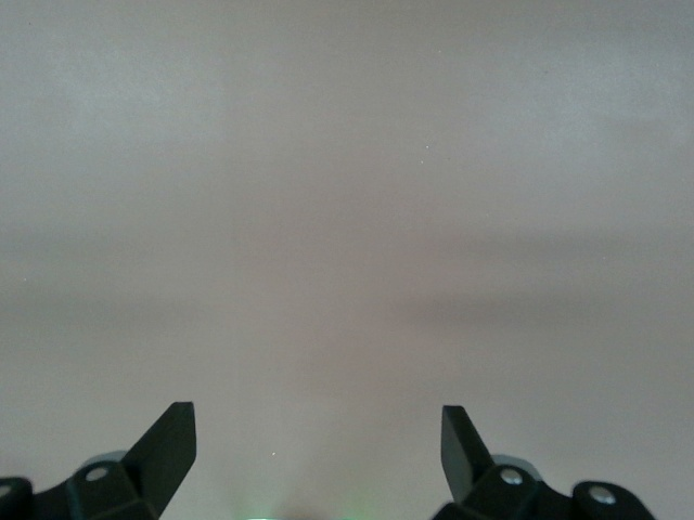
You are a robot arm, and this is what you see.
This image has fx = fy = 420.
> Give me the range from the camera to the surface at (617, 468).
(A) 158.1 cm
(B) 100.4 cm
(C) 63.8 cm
(C) 63.8 cm
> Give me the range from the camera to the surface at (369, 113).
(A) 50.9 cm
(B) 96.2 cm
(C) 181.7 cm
(A) 50.9 cm
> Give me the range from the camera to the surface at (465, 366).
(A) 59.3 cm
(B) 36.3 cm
(A) 59.3 cm
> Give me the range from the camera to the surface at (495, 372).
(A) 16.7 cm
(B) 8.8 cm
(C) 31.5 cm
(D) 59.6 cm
(D) 59.6 cm
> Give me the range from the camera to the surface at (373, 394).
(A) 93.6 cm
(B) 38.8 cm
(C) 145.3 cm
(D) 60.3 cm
(D) 60.3 cm
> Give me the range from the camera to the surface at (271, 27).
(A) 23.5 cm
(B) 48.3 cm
(B) 48.3 cm
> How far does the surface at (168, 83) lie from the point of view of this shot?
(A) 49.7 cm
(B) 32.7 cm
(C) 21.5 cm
(A) 49.7 cm
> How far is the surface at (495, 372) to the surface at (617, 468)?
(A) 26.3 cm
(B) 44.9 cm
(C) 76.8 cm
(A) 26.3 cm
